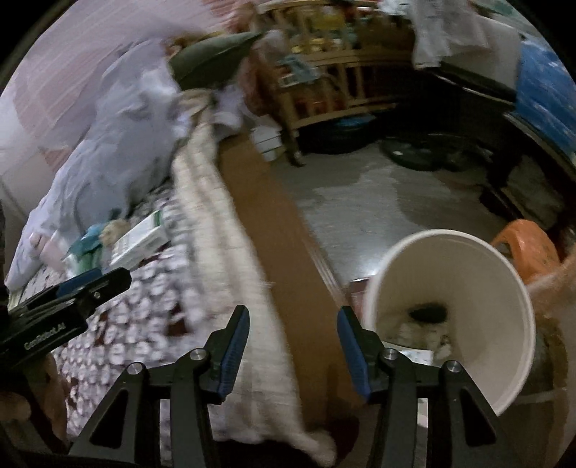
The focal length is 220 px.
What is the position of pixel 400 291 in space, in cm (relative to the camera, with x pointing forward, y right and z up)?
(33.2, 18.3, -5.9)

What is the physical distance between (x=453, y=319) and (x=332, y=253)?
1.467 feet

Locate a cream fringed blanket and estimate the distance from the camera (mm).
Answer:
[230, 259], 178 mm

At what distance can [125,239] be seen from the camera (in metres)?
0.268

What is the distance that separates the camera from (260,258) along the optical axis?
20.5cm

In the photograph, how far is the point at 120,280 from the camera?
13.7 centimetres

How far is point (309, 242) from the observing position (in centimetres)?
20.5

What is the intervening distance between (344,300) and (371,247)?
23.14 inches

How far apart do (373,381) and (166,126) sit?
0.379 meters

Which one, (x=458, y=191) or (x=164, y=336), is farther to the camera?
(x=458, y=191)

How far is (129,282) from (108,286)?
2.5cm

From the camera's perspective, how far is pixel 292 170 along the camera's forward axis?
3.360 feet

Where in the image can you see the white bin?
(454, 313)

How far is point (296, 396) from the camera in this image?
0.408 ft

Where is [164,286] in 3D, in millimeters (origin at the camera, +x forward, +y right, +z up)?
(215, -138, -34)

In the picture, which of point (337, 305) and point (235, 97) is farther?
point (235, 97)

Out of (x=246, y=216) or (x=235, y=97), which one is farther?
(x=235, y=97)

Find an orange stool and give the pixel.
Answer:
[529, 248]

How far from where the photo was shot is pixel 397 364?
0.227 feet

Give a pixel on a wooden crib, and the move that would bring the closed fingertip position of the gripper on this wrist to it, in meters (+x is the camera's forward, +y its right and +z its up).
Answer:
[324,71], offset (0.563, 0.145, 0.814)

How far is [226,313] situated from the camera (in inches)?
5.99
